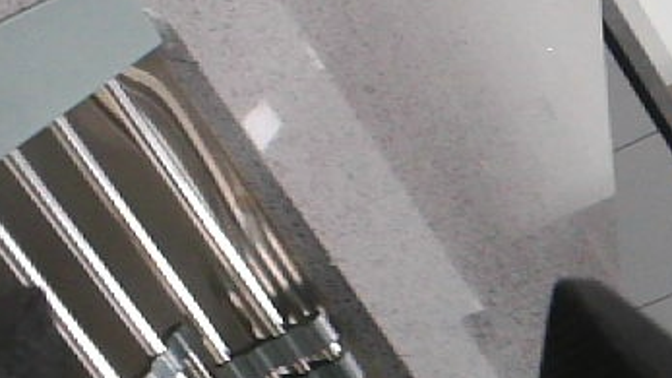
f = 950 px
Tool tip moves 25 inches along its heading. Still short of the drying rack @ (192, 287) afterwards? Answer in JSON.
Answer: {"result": false}
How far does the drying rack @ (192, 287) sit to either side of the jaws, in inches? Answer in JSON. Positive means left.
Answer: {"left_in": 1.9}
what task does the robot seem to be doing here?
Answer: It's not clear from this one frame, but the gripper seems to be moving around a kitchen counter and sink area with nothing visibly held.
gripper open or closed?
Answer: Looks open
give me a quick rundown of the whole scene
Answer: A speckled grey countertop fills the middle of the view, with bright reflections on it. On the left, shiny metal rods with a pale green edge strip lie over what looks like a metal sink. Dark gripper fingertips show at the lower left and lower right, and there are grey tiles at the right edge.
